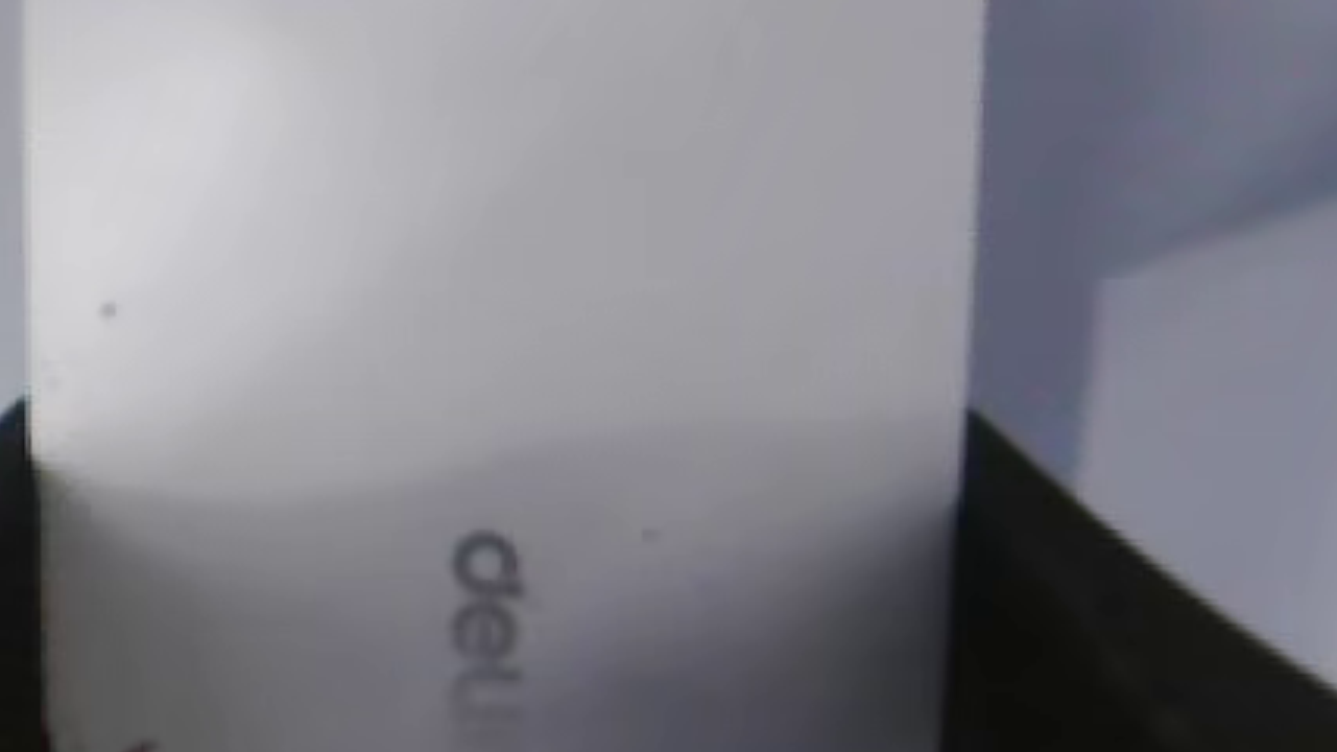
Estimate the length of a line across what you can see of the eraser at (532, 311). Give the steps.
Real span: about 5.9 cm
Opposite edges: (29, 311), (969, 311)
Apparent span = 969 - 29 = 940 px
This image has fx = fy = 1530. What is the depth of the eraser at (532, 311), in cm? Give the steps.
Distance = focal length * real span / apparent span = 1530 * 5.9 / 940 = 9.6 cm
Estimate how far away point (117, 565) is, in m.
0.098
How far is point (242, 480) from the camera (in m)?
0.097
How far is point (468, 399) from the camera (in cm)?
9.6
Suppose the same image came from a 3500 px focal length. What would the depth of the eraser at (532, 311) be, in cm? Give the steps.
Distance = focal length * real span / apparent span = 3500 * 5.9 / 940 = 22.0 cm
